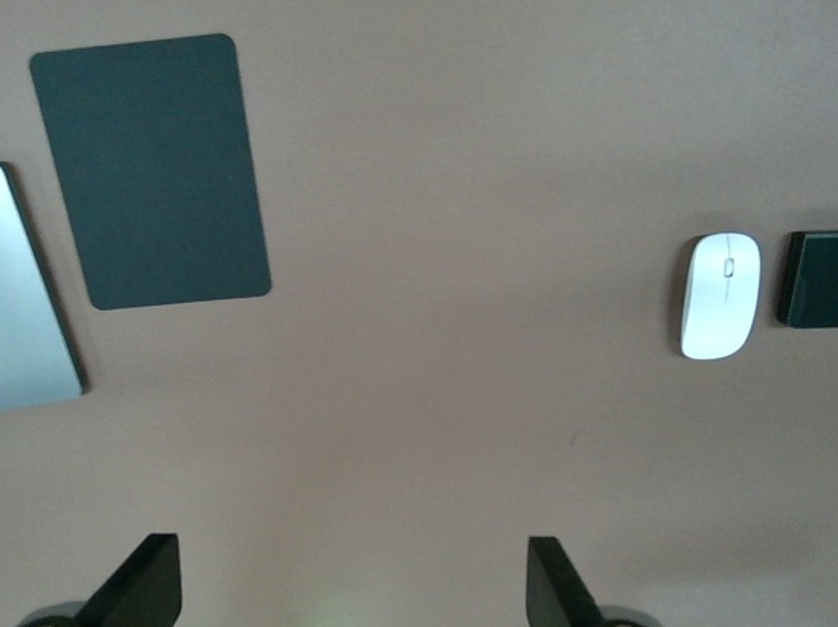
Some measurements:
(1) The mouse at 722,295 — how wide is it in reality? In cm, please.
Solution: I'd put it at 6.3 cm.
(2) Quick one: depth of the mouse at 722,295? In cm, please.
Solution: It's roughly 49.6 cm from the lens.
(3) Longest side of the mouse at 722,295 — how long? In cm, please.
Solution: Approximately 11.1 cm.
